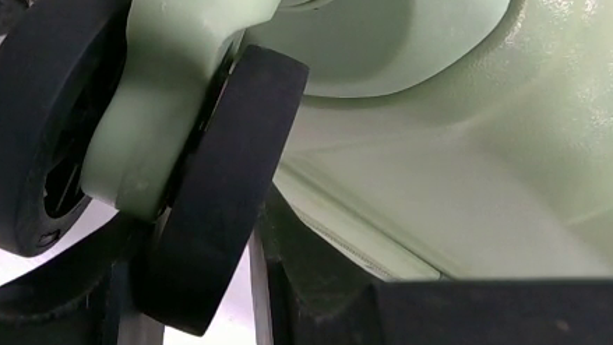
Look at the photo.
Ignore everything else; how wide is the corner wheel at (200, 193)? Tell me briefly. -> About 1.6 cm.
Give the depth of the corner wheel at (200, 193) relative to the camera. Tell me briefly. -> Estimated at 9.8 cm.
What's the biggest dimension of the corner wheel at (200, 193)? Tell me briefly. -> Somewhere around 5.5 cm.
